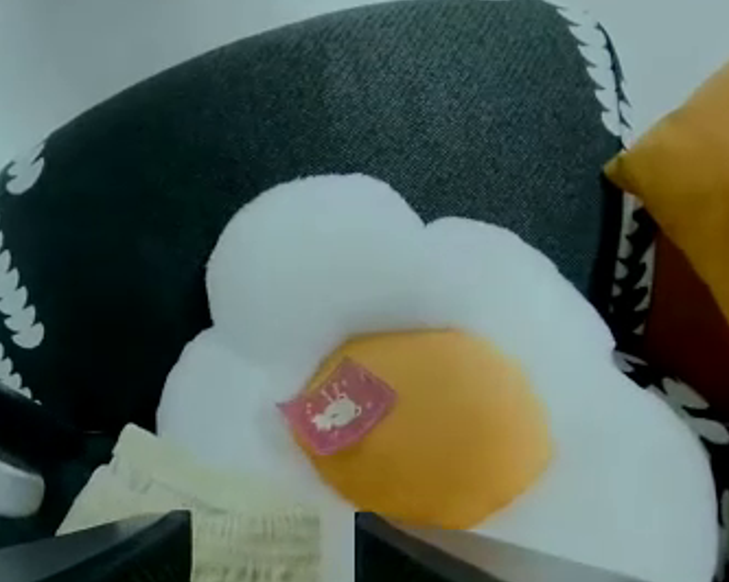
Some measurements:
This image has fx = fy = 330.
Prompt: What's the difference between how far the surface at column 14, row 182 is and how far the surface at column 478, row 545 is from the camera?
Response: approx. 4.2 in

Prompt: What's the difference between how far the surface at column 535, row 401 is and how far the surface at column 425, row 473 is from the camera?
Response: approx. 0.9 in

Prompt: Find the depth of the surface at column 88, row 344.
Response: approx. 8.3 in

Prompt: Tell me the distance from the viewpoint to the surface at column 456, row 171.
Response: approx. 8.8 in

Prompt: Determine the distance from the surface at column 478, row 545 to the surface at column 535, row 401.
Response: approx. 3.9 in

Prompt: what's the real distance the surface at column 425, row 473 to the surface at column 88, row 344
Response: approx. 10.6 in

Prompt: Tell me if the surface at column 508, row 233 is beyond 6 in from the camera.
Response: yes

